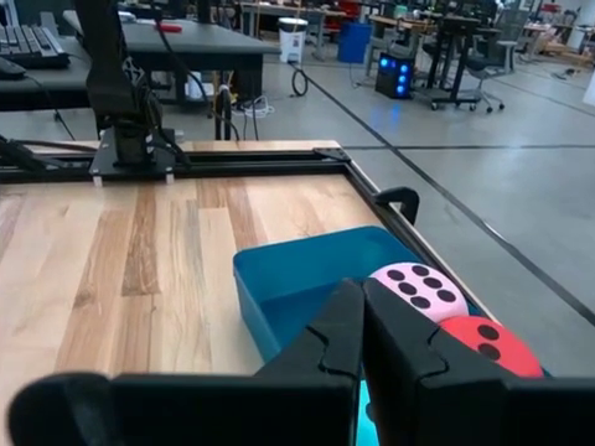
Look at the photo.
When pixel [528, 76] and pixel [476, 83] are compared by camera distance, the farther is pixel [528, 76].
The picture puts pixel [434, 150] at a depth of 3.3 m.
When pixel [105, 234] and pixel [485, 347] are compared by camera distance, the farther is pixel [105, 234].
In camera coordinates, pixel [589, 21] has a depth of 5.0 m.
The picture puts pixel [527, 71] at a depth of 6.0 m.
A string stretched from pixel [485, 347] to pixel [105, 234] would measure 0.5 m.
